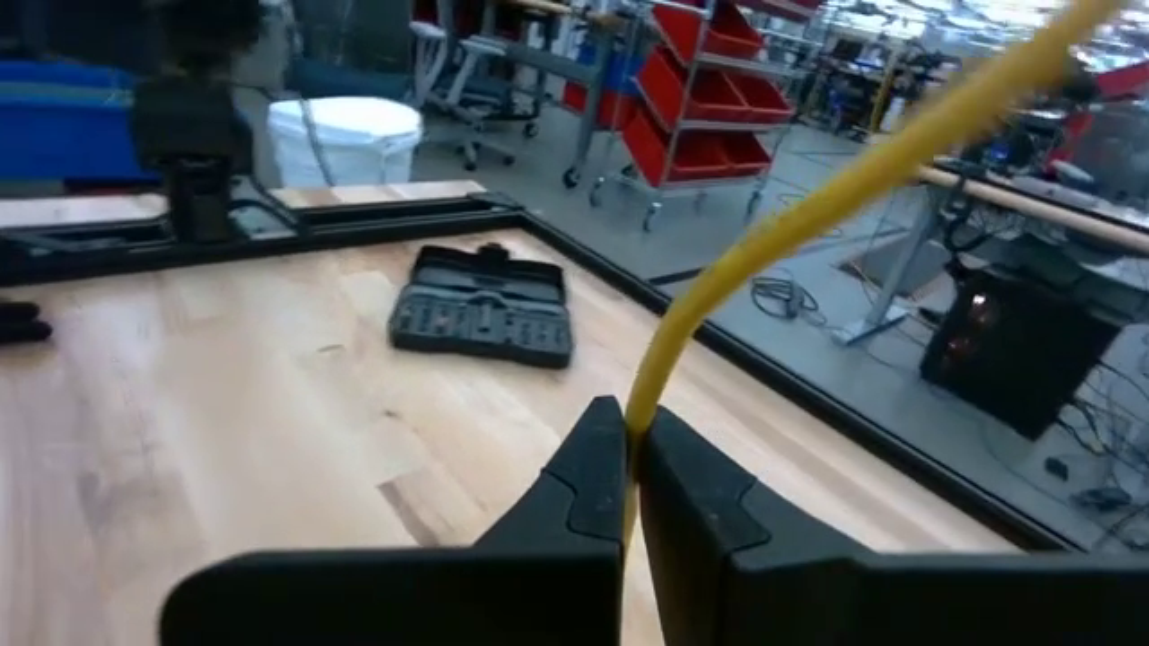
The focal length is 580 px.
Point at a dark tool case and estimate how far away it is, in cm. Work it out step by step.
Position in the image: (480, 305)
Edges: (403, 291), (567, 312)
Apparent span = sqrt((567 - 403)^2 + (312 - 291)^2) = 165 px
True span: about 15.1 cm
Depth = focal length * true span / apparent span = 580 * 15.1 / 165 = 53.1 cm
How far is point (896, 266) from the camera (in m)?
2.59
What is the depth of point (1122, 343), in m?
2.09
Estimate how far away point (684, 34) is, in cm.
280.1
